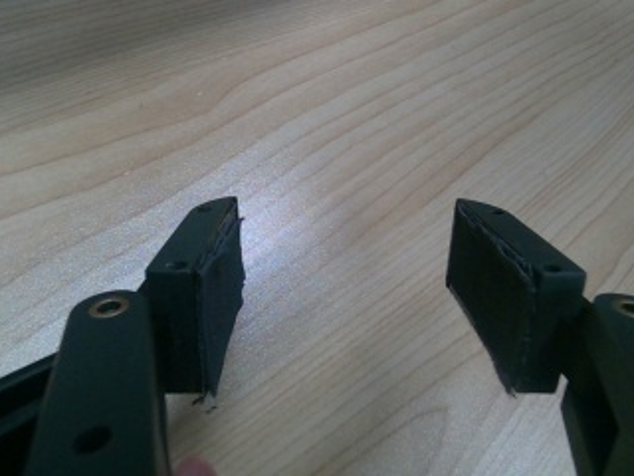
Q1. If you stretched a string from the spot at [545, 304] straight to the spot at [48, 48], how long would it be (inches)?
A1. 6 inches

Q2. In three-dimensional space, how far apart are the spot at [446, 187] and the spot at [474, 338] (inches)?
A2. 2 inches

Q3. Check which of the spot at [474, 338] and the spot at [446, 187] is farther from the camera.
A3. the spot at [446, 187]

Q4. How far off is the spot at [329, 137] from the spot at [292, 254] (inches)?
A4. 2 inches

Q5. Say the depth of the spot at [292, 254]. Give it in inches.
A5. 5 inches

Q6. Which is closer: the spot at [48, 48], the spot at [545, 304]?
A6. the spot at [545, 304]

